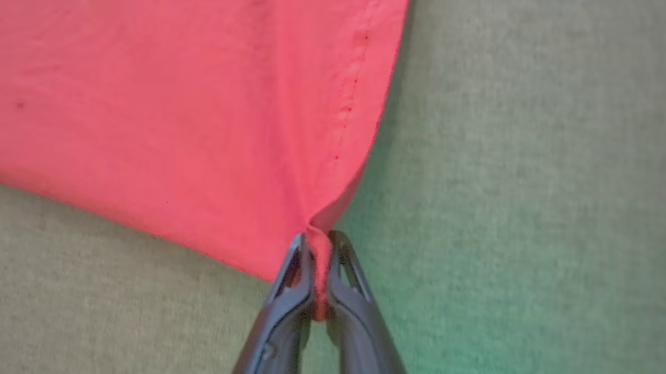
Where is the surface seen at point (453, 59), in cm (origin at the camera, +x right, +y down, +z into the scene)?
(4.7, -5.0, 14.7)

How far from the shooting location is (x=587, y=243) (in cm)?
11.9

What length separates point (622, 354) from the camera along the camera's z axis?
0.109 m

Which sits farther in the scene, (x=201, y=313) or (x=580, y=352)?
(x=201, y=313)

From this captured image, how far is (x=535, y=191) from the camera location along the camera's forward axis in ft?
0.414

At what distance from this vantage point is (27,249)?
0.558ft

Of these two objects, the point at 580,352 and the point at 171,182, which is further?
the point at 171,182

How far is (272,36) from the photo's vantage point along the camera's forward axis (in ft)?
0.517

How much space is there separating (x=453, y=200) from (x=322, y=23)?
88mm

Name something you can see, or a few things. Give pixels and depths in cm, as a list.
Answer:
- red fabric [257, 141]: 14.4 cm

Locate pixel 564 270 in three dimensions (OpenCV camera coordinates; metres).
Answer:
(0.076, 0.028, 0.118)

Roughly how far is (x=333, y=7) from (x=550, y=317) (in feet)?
0.462

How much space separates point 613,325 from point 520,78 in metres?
0.091

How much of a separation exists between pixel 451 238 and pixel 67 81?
19.4 centimetres

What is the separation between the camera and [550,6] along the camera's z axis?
0.146 metres

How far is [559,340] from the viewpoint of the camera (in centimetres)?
11.4

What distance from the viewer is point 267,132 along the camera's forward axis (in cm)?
14.4
